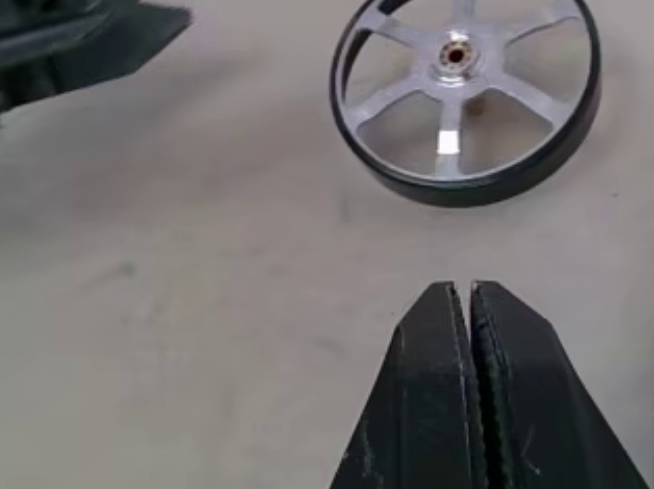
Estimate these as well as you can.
distance camera point (400, 381)
Tell me briefly.
Answer: Measured from the camera, point (400, 381) is 0.078 m away.
Depth reading at point (534, 38)? Tell me briefly.
Answer: From where the picture was taken, point (534, 38) is about 0.271 m away.
the depth at point (523, 444)? Tell me briefly.
Answer: The estimated depth of point (523, 444) from the camera is 0.070 m.
What depth would a depth sensor at the camera report for point (444, 173)? Tell me briefly.
Answer: The estimated depth of point (444, 173) from the camera is 0.230 m.
how far away is point (636, 177) from the camera in this shot
Tell me briefly.
Answer: Along the camera's viewing axis, point (636, 177) is 0.225 m out.
